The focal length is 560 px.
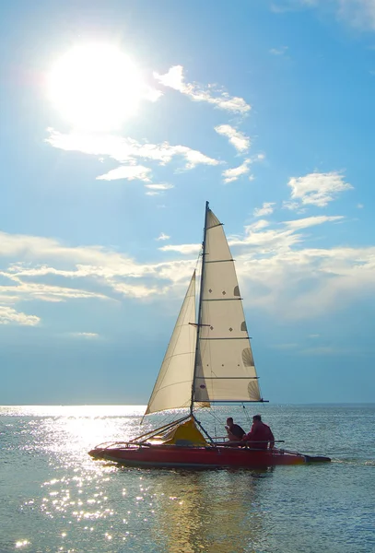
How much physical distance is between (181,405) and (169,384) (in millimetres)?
1430

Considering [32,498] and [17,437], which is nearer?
[32,498]

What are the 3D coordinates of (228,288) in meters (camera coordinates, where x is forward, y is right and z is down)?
(34.56, 2.56, 0.71)

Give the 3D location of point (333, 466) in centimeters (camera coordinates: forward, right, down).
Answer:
(3669, 958, 1245)

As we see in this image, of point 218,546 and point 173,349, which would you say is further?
point 173,349

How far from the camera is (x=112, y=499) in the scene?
25375 millimetres

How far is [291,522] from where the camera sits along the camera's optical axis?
21.2m

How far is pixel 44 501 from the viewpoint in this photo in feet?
82.2

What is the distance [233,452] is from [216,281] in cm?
1012

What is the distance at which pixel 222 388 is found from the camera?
33812 mm

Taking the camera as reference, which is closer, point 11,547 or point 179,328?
point 11,547

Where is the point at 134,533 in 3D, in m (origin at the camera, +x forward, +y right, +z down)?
(19.61, -1.87, 8.97)

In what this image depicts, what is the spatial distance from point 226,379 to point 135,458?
7.01 m

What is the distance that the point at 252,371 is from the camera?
34.0 m

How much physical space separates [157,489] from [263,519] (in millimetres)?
7120

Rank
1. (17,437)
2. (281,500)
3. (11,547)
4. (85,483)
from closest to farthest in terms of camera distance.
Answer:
(11,547) → (281,500) → (85,483) → (17,437)

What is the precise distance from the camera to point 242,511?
22.7 m

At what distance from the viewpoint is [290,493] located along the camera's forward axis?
26734 mm

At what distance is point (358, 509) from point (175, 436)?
11768 mm

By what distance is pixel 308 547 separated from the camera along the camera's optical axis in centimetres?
1814

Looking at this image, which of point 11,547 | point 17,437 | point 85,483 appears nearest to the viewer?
point 11,547

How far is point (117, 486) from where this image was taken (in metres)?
28.6

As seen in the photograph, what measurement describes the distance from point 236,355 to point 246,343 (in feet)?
3.14
